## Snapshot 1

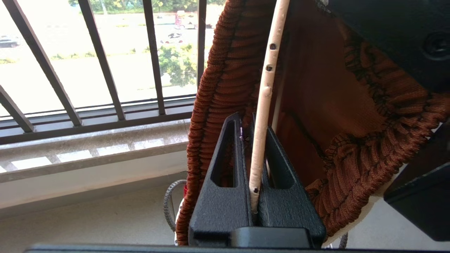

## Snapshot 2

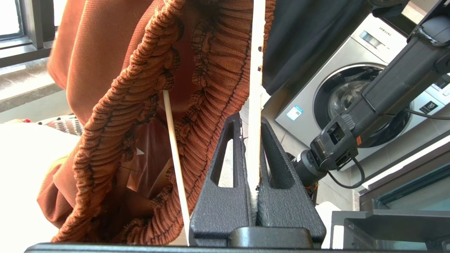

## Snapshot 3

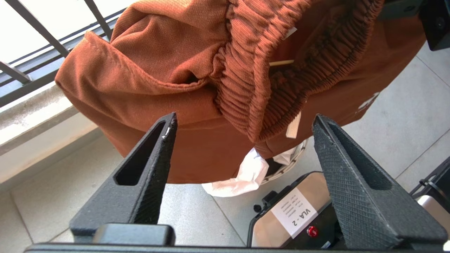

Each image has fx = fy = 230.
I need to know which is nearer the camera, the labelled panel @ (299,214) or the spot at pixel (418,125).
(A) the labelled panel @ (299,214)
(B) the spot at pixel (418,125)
A
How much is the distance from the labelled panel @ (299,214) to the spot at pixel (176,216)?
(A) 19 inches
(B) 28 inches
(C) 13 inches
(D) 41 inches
A
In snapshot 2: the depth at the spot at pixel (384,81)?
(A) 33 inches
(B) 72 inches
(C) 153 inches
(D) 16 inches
D
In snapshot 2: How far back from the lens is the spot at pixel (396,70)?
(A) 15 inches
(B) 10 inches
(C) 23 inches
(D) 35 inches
A
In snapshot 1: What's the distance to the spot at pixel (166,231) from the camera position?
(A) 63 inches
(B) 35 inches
B
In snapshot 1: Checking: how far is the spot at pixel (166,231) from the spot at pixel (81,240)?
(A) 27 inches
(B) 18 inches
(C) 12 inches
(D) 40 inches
C
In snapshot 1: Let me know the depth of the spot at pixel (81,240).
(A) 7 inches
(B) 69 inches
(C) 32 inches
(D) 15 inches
C
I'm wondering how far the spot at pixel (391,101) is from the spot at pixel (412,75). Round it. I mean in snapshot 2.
2 inches
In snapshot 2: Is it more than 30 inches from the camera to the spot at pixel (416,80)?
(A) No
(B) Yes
A
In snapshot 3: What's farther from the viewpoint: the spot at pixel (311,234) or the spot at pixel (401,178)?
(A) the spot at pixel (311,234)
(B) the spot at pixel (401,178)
B
